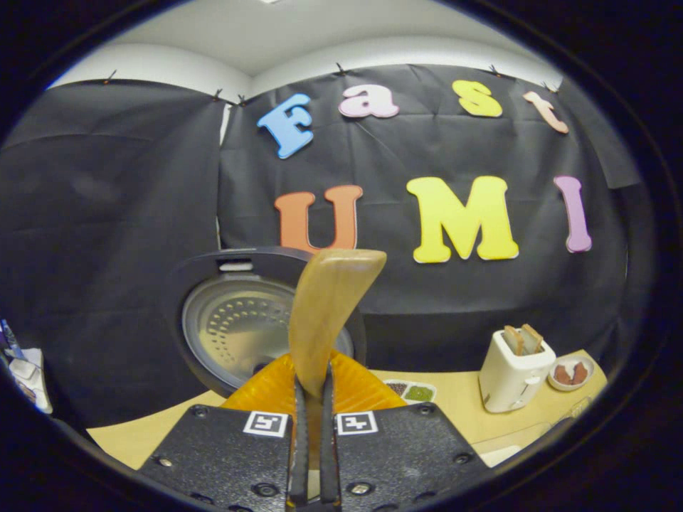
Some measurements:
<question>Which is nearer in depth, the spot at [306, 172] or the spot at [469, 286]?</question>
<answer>Should be the spot at [469, 286].</answer>
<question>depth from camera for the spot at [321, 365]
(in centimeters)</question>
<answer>Maybe 9.8cm.</answer>
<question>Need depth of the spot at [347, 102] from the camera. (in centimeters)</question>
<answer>75.2cm or so.</answer>
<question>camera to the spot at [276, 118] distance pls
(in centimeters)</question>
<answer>I'd say 83.1cm.</answer>
